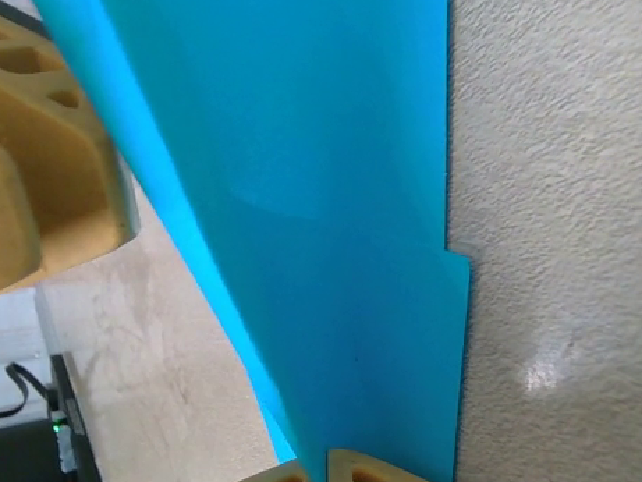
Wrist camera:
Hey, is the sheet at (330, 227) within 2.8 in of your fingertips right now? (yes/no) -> Yes.
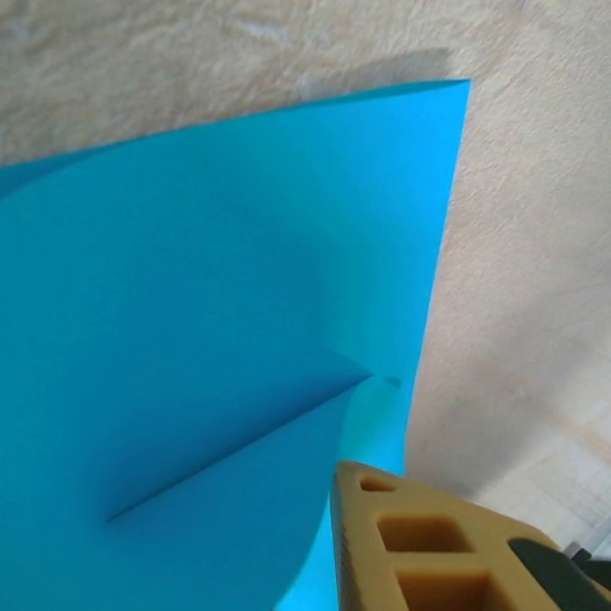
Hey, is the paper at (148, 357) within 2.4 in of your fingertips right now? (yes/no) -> Yes.
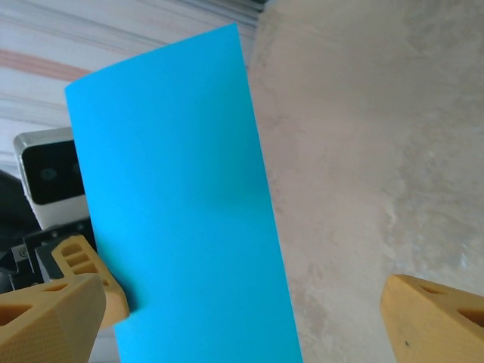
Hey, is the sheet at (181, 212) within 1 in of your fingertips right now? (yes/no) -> No.
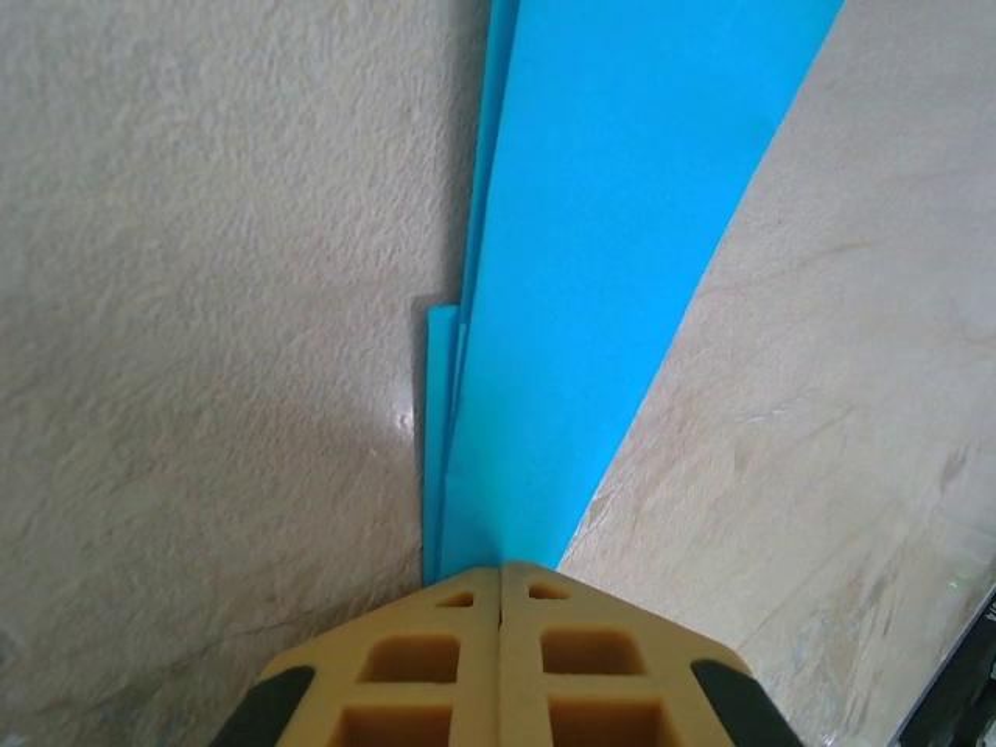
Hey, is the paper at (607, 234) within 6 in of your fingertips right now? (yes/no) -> Yes.
